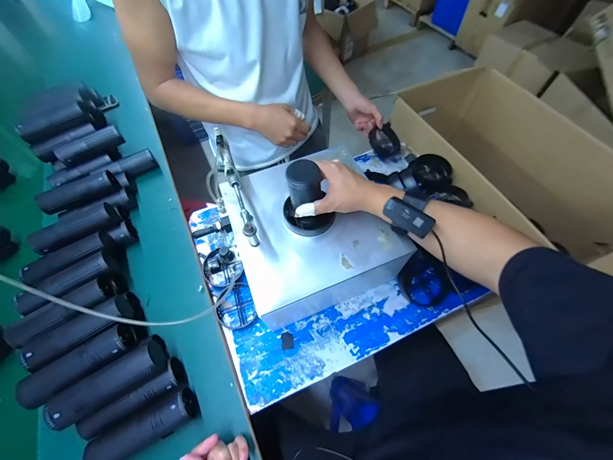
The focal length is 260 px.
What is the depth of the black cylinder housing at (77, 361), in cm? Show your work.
Endpoints: (17, 400), (135, 330)
Actual size ≈ 23.7 cm
Size in the image = √((135 − 17)² + (400 − 330)²) = 137 px
Depth = focal length × actual size ÷ size in the image = 260 × 23.7 ÷ 137 = 45.0 cm
